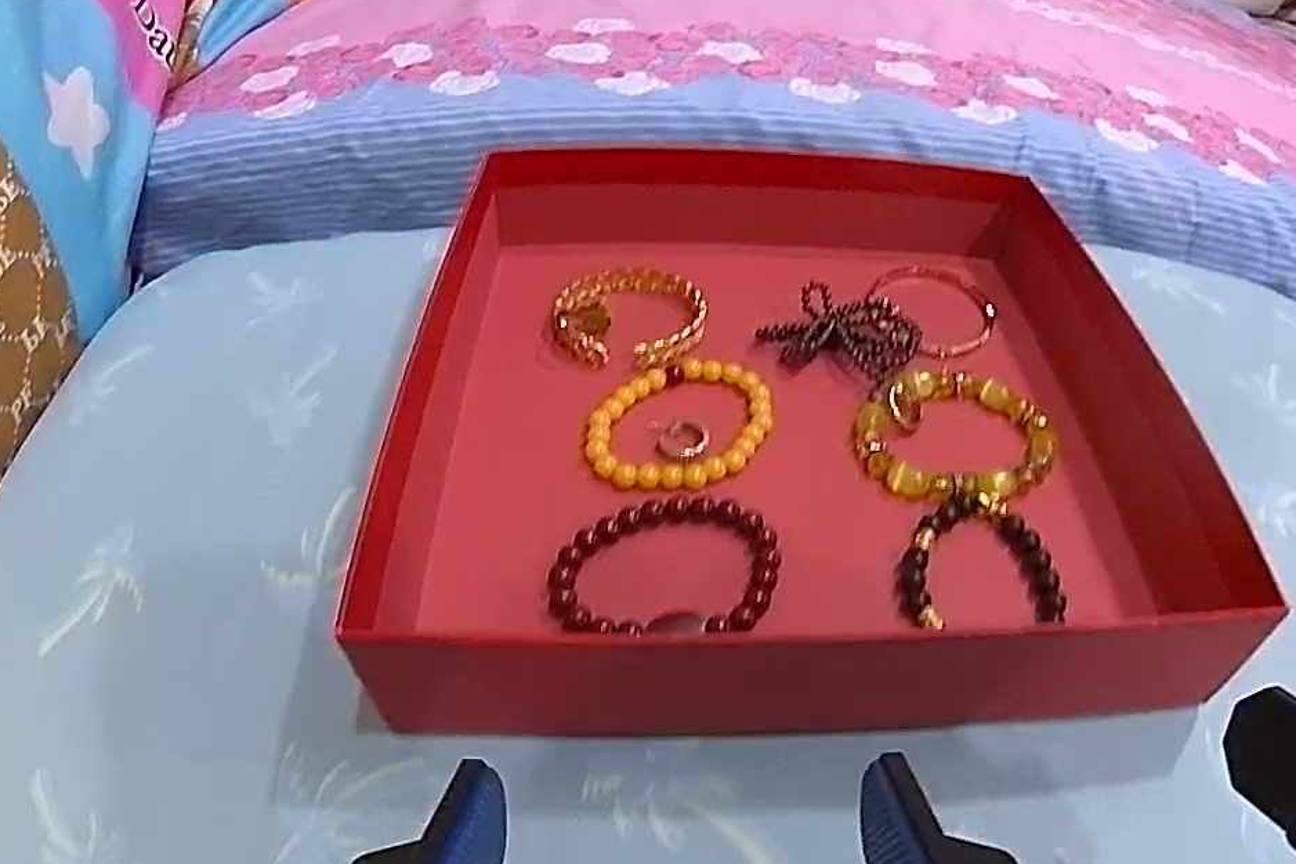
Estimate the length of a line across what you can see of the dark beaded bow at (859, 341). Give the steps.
Physical span: about 4.9 cm
Edges: (791, 322), (915, 357)
Apparent span = sqrt((915 - 791)^2 + (357 - 322)^2) = 129 px
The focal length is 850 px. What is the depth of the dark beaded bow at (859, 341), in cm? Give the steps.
Distance = focal length * physical span / apparent span = 850 * 4.9 / 129 = 32.3 cm
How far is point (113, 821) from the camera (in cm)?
19.2
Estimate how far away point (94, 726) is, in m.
0.209
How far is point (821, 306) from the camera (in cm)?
33.9
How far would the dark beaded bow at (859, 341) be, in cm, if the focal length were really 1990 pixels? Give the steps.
Distance = focal length * physical span / apparent span = 1990 * 4.9 / 129 = 75.6 cm
